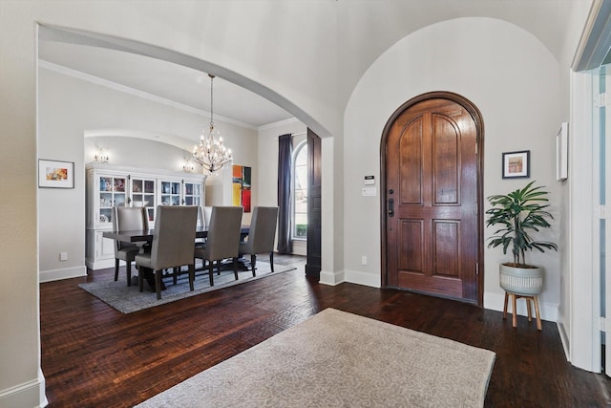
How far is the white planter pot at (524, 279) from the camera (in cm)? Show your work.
Endpoints: (499, 279), (543, 279)
True size ≈ 38.7 cm
Size in pixels = 543 − 499 = 44 px
Focal length ≈ 290 px
Depth = focal length × true size ÷ size in pixels = 290 × 38.7 ÷ 44 = 255.1 cm
